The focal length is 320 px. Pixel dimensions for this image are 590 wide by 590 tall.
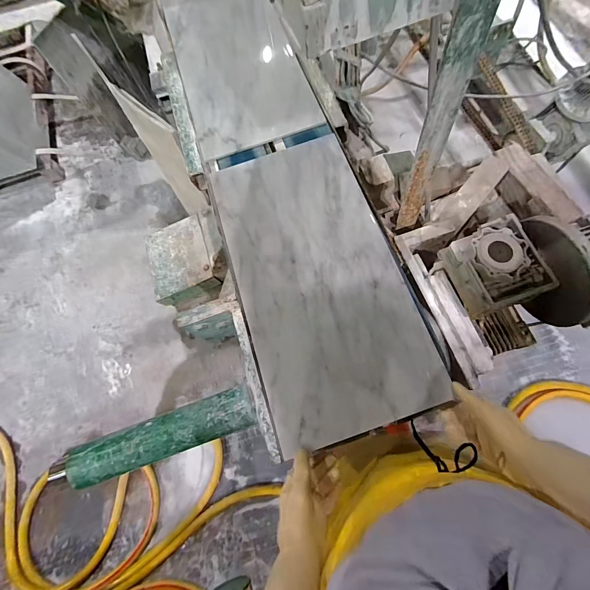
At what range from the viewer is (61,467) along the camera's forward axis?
71.3 cm

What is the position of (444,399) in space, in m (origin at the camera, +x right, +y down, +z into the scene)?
(0.245, 0.169, 0.516)

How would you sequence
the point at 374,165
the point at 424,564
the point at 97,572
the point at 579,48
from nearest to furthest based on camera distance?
the point at 424,564, the point at 374,165, the point at 97,572, the point at 579,48

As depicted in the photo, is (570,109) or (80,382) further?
(80,382)

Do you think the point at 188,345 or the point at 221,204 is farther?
the point at 188,345

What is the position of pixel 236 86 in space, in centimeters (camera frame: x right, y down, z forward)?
(-14.9, -54.3, 81.2)

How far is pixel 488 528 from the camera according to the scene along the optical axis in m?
0.268

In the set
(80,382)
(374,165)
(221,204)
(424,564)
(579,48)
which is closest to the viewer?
(424,564)

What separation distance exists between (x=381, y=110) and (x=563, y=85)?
32.21 inches

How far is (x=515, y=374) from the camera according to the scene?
1.222 metres

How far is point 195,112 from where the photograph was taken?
31.68 inches

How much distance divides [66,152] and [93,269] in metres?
0.735

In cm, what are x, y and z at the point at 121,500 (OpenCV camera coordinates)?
(-60.1, 71.6, 119.8)

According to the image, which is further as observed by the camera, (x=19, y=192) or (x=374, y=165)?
(x=19, y=192)

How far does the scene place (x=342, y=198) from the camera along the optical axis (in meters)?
0.668

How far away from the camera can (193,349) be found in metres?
1.390

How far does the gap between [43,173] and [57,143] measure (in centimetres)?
24.5

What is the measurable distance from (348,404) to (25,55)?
2517mm

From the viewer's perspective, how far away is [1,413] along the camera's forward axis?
1352 mm

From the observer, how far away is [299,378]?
0.570 m

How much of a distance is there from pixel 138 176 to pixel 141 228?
309 millimetres

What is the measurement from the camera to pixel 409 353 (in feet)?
1.829

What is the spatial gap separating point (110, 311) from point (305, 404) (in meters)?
1.283
